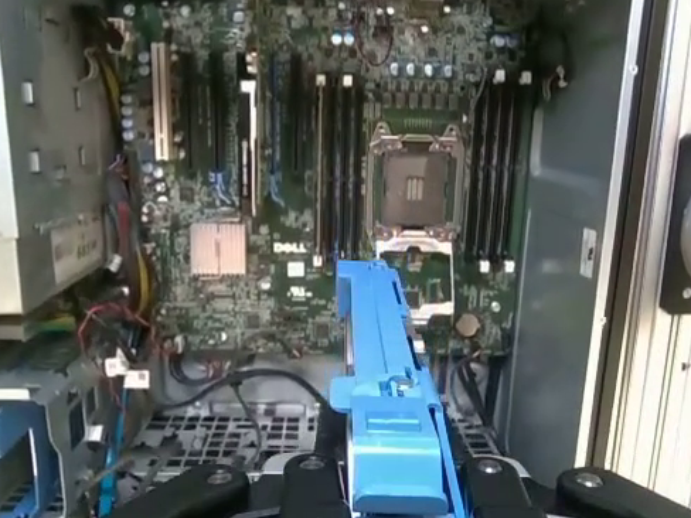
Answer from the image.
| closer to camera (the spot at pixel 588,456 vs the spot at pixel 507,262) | The spot at pixel 588,456 |
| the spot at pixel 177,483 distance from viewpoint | 4 inches |
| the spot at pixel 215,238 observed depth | 18 inches |
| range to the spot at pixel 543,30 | 17 inches |
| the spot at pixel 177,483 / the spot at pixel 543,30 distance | 17 inches |
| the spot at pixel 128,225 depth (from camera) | 15 inches |
